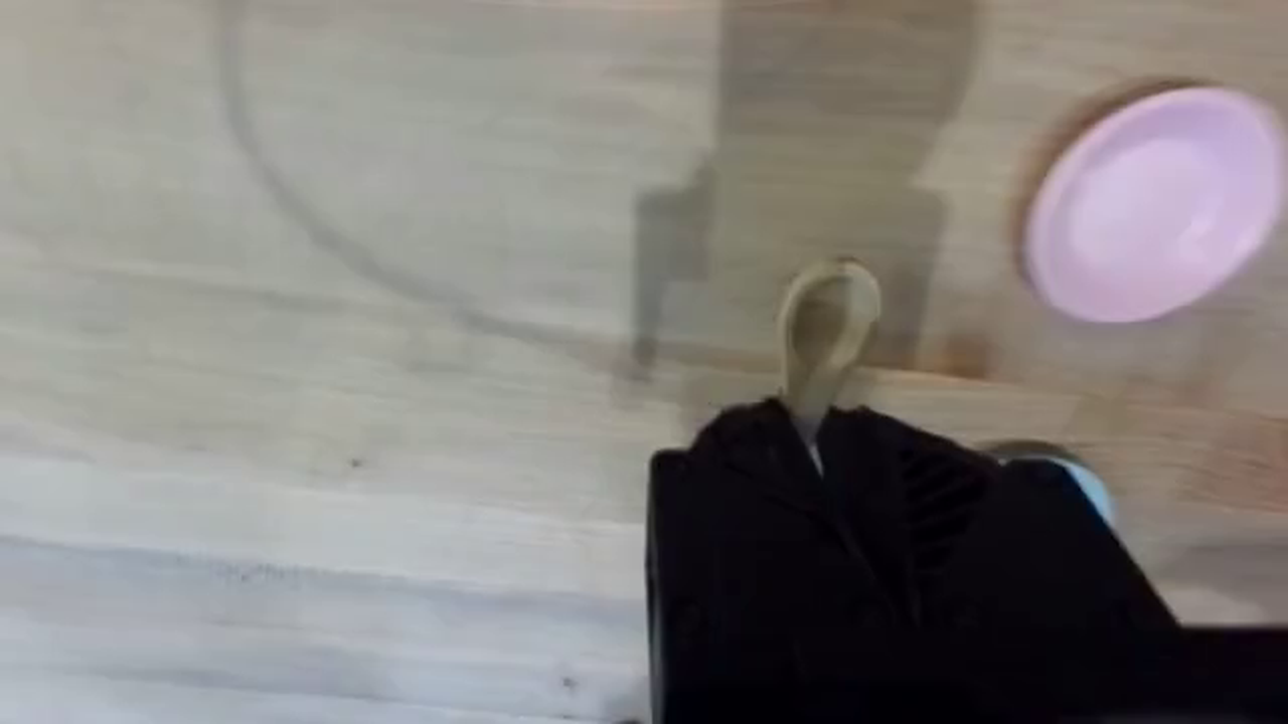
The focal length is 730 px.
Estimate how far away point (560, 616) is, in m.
0.354
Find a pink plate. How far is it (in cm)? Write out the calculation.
Location: (1156, 204)
Endpoints: (1155, 95), (1155, 316)
Apparent span = 316 - 95 = 221 px
Physical span ~ 7.8 cm
Distance from the camera = focal length * physical span / apparent span = 730 * 7.8 / 221 = 25.8 cm
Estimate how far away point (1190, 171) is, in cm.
24.2
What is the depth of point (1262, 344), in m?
0.279
